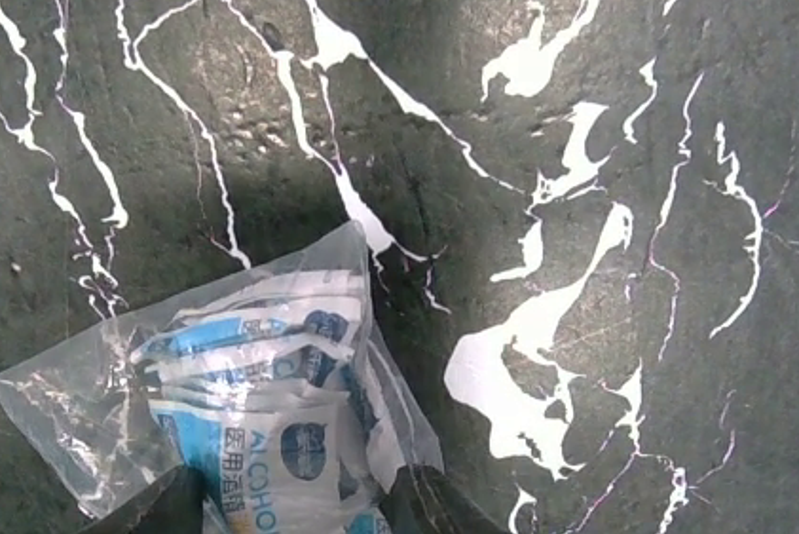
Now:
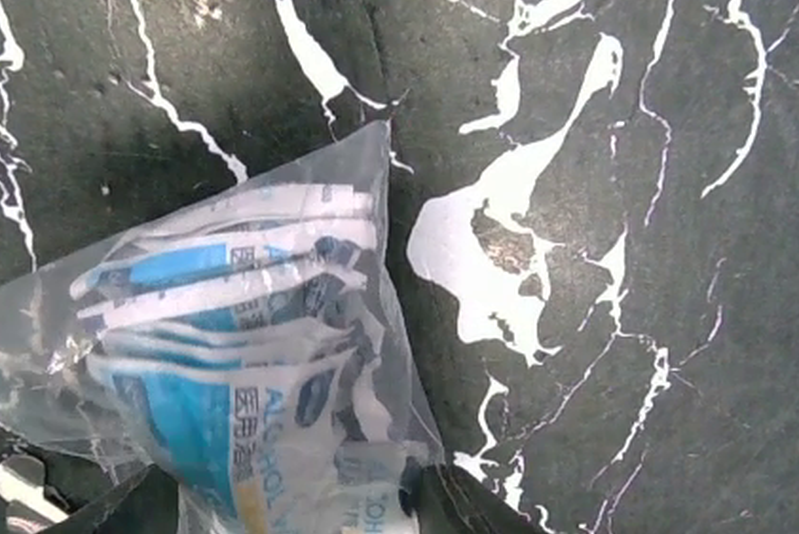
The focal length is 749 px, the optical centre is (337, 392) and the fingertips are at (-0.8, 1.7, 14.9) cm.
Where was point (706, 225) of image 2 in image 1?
[716, 361]
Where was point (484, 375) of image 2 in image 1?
[514, 486]
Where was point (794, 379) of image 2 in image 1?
out of view
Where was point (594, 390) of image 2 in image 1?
[617, 503]
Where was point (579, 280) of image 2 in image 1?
[599, 406]
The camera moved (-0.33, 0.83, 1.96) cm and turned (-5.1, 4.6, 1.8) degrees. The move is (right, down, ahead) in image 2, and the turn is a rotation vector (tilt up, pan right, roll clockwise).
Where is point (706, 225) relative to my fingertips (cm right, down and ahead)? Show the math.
In image 1: (716, 361)
Lens distortion: small
Without the rotation = (716, 361) rotated by (5.1, -4.6, -1.8) degrees = (644, 285)
Disparity in x = 644 - 706 = -62 px
Pixels from centre = 644 - 337 = 307 px
Depth = (focal length · move right - pixels from centre · move ahead) / disparity = (749 · (-0.33) - 307 · 1.96) / (-62) = (-247.17 - 601.72) / (-62) = -848.89 / (-62) = 13.7 cm
Right of the camera = (x - centre x) · depth / focal length = (706 - 337) · 13.7 / 749 = 6.7 cm
Down from the camera = (y - centre y) · depth / focal length = (225 - 392) · 13.7 / 749 = -3.1 cm
Offset = (right, down, depth) - fingertips = (6.7, -3.1, 13.7) - (-0.8, 1.7, 14.9) = (7.5, -4.8, -1.2) cm
Between the fingers? no
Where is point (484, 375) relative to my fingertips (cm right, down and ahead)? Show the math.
In image 1: (514, 486)
Lens distortion: small
Without the rotation = (514, 486) rotated by (5.1, -4.6, -1.8) degrees = (452, 413)
Disparity in y = 413 - 375 = 38 px
Pixels from centre = 413 - 392 = 21 px
Depth = (focal length · move down - pixels from centre · move ahead) / disparity = (749 · 0.83 - 21 · 1.96) / 38 = (621.67 - 41.16) / 38 = 580.51 / 38 = 15.3 cm
Right of the camera = (x - centre x) · depth / focal length = (484 - 337) · 15.3 / 749 = 3.0 cm
Down from the camera = (y - centre y) · depth / focal length = (375 - 392) · 15.3 / 749 = -0.3 cm
Offset = (right, down, depth) - fingertips = (3.0, -0.3, 15.3) - (-0.8, 1.7, 14.9) = (3.8, -2.0, 0.4) cm
Between the fingers? no
